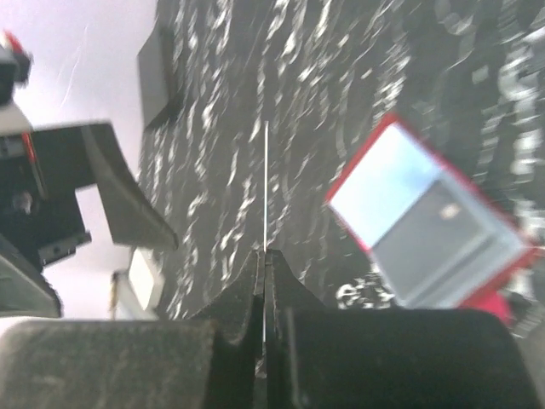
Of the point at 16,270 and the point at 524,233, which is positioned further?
the point at 524,233

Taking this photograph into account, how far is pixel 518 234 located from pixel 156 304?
0.604 m

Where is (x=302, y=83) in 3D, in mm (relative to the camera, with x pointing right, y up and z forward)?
(33, 134, 408)

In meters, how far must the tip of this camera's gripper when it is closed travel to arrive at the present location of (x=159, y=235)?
0.143

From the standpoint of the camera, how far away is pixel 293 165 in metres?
0.417

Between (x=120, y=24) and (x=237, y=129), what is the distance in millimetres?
423

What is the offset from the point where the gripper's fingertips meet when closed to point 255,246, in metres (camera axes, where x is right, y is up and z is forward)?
(-0.013, -0.034, 0.316)

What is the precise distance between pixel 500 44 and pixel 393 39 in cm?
9.0

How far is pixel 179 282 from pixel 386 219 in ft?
1.375

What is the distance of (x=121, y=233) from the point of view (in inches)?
11.57

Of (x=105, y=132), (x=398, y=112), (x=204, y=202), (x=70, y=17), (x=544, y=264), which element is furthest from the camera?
(x=70, y=17)

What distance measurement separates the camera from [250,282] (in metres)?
0.102

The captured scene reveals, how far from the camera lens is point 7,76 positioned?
0.779 ft

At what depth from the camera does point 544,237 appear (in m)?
0.237

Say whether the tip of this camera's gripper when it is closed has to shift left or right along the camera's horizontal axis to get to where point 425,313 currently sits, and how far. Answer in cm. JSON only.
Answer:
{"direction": "right", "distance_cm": 2.2}

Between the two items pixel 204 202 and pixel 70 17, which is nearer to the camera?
pixel 204 202

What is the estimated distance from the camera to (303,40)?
0.408 meters

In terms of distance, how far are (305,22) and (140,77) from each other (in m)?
0.418

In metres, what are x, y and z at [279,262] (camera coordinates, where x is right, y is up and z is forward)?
(0.002, -0.019, 0.122)

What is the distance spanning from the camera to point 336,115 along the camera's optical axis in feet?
1.213

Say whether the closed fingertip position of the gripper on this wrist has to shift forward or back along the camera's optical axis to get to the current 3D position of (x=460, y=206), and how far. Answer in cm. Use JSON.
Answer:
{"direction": "forward", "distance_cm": 11.1}

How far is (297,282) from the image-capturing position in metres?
0.103

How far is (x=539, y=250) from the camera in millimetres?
239

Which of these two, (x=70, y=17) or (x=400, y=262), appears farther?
(x=70, y=17)

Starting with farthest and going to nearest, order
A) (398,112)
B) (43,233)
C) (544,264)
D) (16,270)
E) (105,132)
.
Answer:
(398,112) > (105,132) > (43,233) > (544,264) > (16,270)

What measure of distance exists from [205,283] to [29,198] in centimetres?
33.2

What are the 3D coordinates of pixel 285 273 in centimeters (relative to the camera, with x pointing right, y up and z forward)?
(0.4, -2.1, 11.0)
